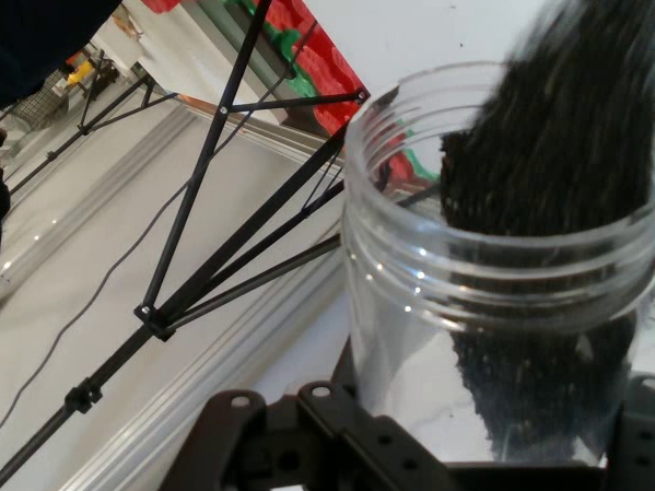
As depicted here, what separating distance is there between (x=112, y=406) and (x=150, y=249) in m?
0.773

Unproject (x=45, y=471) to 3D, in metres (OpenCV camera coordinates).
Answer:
(-0.592, 0.476, 1.413)

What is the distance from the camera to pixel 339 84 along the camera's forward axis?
40.41 inches

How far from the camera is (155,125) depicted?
9.383ft

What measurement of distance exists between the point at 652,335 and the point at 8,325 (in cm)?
232.1

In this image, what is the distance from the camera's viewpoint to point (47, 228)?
9.185ft

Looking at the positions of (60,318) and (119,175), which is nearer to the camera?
(60,318)

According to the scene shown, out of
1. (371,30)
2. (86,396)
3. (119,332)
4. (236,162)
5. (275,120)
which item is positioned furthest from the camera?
(236,162)

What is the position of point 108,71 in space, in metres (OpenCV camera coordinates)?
(-1.193, -0.951, 3.652)

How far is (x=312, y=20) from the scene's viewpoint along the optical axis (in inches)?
37.52

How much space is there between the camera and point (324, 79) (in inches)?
41.41

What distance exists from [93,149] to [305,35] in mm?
2566

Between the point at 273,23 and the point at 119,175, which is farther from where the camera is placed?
the point at 119,175

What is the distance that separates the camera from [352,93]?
0.950 metres

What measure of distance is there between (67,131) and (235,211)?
217.9 cm

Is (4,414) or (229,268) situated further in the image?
(4,414)

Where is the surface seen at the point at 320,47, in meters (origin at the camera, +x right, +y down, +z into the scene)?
(-0.010, -0.298, 0.997)

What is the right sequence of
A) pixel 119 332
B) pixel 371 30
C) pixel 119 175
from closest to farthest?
pixel 371 30
pixel 119 332
pixel 119 175

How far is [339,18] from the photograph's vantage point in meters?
0.692

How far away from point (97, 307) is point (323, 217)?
1048 millimetres

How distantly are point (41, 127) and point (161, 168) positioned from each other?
5.596ft

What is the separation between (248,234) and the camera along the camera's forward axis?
3.067ft

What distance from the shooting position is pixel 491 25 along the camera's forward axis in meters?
0.484
